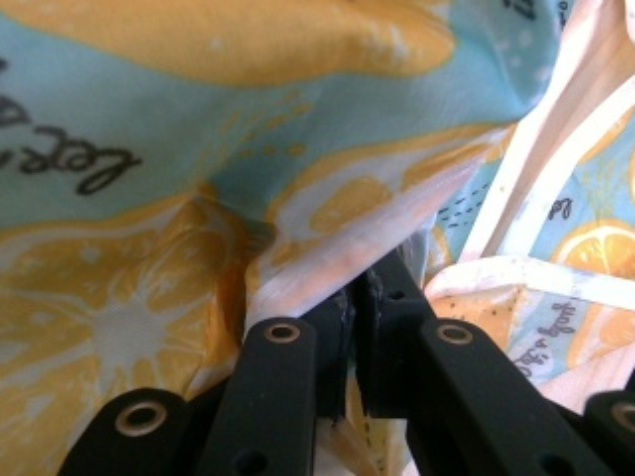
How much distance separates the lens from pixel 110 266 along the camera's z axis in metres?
0.079

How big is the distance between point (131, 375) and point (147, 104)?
5.3 centimetres

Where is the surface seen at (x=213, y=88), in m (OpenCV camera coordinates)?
(-0.017, -0.024, 0.070)

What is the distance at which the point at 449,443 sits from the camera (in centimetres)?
6.3

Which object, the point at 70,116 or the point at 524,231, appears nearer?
the point at 70,116

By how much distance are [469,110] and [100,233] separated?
0.228 ft

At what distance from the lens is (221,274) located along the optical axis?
0.088m

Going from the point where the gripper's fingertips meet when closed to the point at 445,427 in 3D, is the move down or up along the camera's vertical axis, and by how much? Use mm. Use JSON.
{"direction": "down", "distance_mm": 19}

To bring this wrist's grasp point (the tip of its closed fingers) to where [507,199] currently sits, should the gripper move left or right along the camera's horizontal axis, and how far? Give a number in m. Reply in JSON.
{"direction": "right", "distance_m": 0.042}

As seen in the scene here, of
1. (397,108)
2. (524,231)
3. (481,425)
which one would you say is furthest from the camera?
(524,231)

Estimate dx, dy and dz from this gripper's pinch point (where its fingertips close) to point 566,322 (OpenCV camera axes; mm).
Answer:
(64, 16, 8)

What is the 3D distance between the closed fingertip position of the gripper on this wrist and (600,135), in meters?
0.079

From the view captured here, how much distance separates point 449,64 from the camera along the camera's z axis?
0.075 meters

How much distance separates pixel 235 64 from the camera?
77 mm

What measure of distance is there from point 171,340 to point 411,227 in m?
0.054

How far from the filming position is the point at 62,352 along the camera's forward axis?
0.080 m

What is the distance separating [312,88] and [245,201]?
2.5 centimetres

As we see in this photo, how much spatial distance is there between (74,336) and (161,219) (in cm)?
2.9

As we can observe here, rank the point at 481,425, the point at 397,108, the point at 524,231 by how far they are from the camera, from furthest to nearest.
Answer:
the point at 524,231
the point at 397,108
the point at 481,425

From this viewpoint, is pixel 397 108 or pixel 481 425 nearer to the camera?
pixel 481 425

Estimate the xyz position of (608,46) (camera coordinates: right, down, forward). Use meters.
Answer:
(0.079, -0.052, 0.119)

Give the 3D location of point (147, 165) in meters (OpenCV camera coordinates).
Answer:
(-0.029, -0.012, 0.073)

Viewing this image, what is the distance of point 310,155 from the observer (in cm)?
7.8

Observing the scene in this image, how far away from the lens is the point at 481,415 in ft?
0.173

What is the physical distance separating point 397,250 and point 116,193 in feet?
0.187

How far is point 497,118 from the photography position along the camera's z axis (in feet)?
0.270

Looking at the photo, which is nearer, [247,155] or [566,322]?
[247,155]
